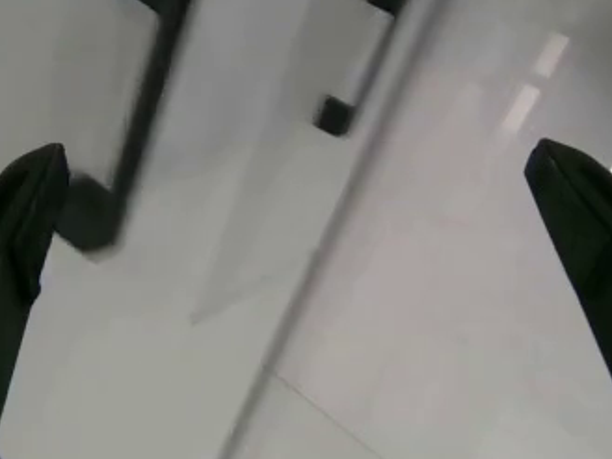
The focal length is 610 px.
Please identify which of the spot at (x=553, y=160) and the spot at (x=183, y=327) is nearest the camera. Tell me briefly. The spot at (x=553, y=160).
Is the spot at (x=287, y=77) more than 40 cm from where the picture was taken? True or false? False.
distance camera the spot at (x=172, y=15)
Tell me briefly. Depth: 15.9 cm.
